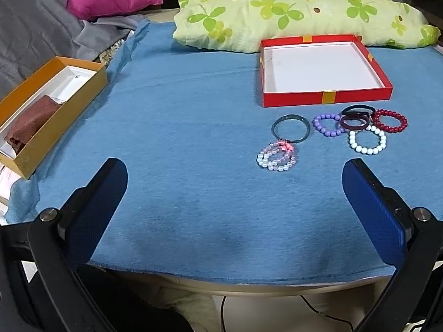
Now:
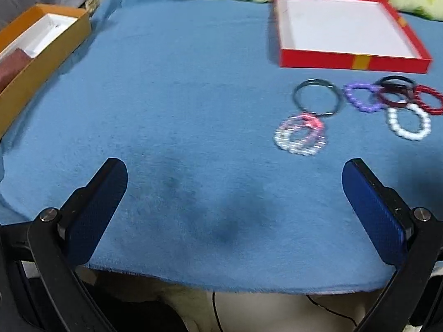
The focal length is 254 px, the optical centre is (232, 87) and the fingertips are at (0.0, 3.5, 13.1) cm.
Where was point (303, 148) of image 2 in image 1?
[279, 165]
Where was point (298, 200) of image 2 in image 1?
[275, 204]
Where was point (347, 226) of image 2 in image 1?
[314, 220]
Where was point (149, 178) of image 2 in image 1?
[165, 193]
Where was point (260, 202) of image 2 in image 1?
[247, 206]
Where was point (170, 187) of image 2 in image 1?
[180, 198]
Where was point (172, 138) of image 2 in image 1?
[180, 165]
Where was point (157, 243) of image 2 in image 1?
[171, 243]
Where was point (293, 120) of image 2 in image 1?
[271, 146]
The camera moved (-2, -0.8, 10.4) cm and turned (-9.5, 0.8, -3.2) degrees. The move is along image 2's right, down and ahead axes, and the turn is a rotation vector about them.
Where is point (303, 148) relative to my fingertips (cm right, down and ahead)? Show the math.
Match in image 1: (279, 165)
Lens distortion: too large to triangulate
Estimated depth ~ 26.1 cm
Right of the camera ~ 7.7 cm
Down from the camera ~ 6.5 cm
Offset = (right, down, depth) - fingertips = (7.7, 6.5, 26.1) - (0.0, 3.5, 13.1) = (7.7, 3.0, 13.0) cm
Between the fingers? no
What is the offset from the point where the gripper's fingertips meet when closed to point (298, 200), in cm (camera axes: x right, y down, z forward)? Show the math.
Match in image 1: (275, 204)
Lens distortion: noticeable, but triangulation still works here
With the camera's turn undone = (275, 204) rotated by (9.5, -0.8, 3.2) degrees = (264, 158)
Disparity in y = 158 - 200 = -42 px
Pixels from centre = 158 - 87 = 71 px
Depth = (focal length * move down - pixels from centre * move ahead) / disparity = (254 * (-0.8) - 71 * 10.4) / (-42) = (-203.2 - 738.4) / (-42) = -941.6 / (-42) = 22.4 cm
Right of the camera ~ 6.3 cm
Down from the camera ~ 10.9 cm
Offset = (right, down, depth) - fingertips = (6.3, 10.9, 22.4) - (0.0, 3.5, 13.1) = (6.3, 7.4, 9.3) cm
Between the fingers? no
